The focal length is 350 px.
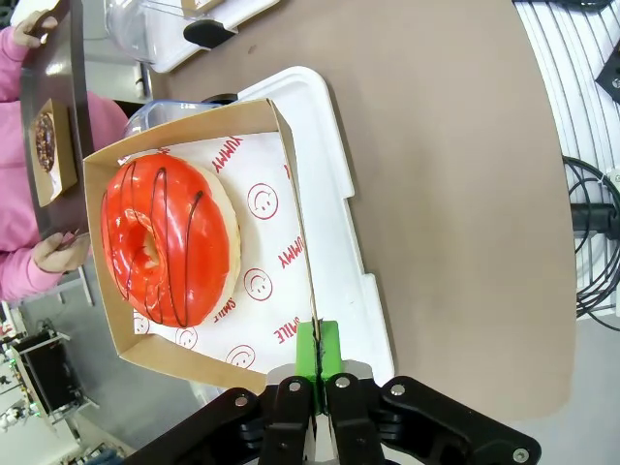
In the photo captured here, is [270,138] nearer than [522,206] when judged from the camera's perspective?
Yes

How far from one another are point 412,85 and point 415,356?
1.149 feet

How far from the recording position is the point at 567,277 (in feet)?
1.104

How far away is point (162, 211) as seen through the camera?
14.6 cm

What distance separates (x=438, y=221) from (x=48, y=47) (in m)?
0.663

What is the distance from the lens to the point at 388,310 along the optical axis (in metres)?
0.452

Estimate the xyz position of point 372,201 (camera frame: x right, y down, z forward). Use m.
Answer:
(0.079, -0.043, 0.431)

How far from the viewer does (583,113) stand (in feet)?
1.278

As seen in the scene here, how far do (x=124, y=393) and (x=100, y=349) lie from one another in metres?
0.516

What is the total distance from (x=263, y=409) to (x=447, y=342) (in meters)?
0.391

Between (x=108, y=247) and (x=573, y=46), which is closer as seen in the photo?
(x=108, y=247)

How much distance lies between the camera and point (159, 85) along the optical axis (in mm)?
562

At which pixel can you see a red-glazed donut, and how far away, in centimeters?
(170, 243), 14.7 centimeters

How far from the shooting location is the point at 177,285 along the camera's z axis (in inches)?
6.06

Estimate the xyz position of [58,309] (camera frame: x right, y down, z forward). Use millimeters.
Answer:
(-3006, 874, 3392)

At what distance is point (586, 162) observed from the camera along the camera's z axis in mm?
402

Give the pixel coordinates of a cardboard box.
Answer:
[195, 136]

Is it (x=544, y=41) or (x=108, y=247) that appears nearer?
(x=108, y=247)

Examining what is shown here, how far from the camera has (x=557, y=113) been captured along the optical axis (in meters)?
0.409

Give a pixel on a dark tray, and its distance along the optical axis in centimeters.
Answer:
(77, 97), 39.7 centimeters
